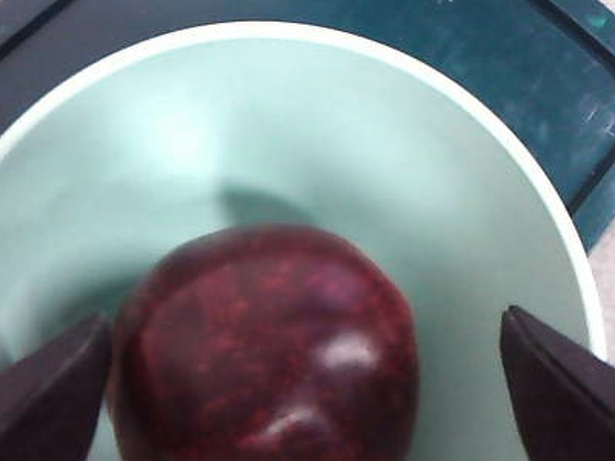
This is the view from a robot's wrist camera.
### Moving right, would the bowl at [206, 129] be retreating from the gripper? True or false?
false

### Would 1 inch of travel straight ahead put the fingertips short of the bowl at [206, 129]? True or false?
true

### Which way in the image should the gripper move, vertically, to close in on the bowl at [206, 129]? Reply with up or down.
up

